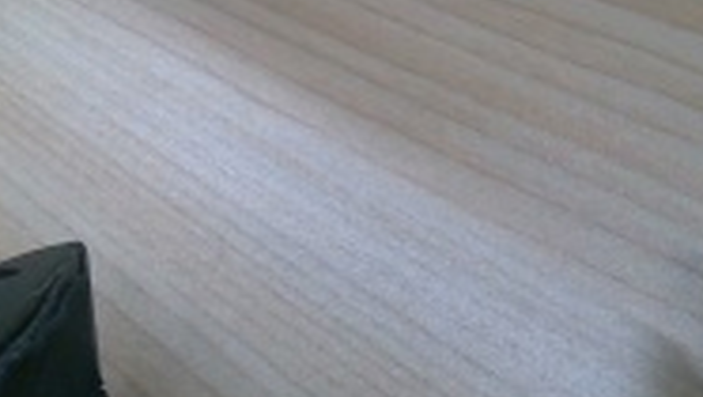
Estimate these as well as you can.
the surface at (323, 119) distance from viewpoint: 12.5cm
estimated depth of the surface at (617, 77): 13.0cm
estimated depth of the surface at (224, 311): 10.9cm
distance camera to the surface at (304, 172): 12.0cm
the surface at (134, 13) distance from viewpoint: 13.6cm
straight-line distance the surface at (323, 119) to the surface at (24, 69): 4.8cm
the surface at (47, 13) ↔ the surface at (304, 172) distance: 5.3cm
